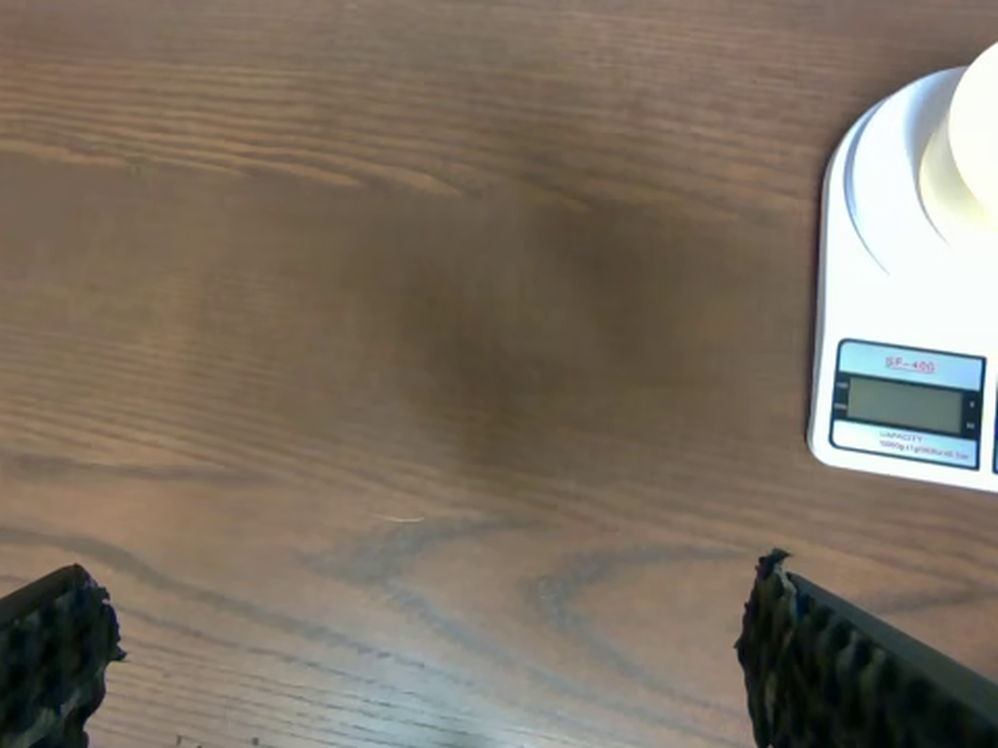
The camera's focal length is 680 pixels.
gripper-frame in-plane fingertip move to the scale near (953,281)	Right: 25.7cm; down: 3.1cm
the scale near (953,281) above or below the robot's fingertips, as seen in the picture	Above
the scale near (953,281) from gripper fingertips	35.7cm
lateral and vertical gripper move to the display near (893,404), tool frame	Right: 22.5cm; down: 8.4cm
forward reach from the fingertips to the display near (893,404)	21.5cm
